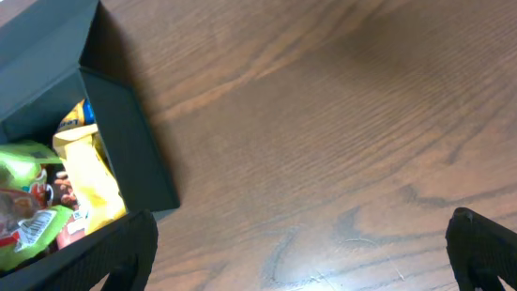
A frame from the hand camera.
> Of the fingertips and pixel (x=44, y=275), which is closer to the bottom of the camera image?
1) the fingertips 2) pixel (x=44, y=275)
2
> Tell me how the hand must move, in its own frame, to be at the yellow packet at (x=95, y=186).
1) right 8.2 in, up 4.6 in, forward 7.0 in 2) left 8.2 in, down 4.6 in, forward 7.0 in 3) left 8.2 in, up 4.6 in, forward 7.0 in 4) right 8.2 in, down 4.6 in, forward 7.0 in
2
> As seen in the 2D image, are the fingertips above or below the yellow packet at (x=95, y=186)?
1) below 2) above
1
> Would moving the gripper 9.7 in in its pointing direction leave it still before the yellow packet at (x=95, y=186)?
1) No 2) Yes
1
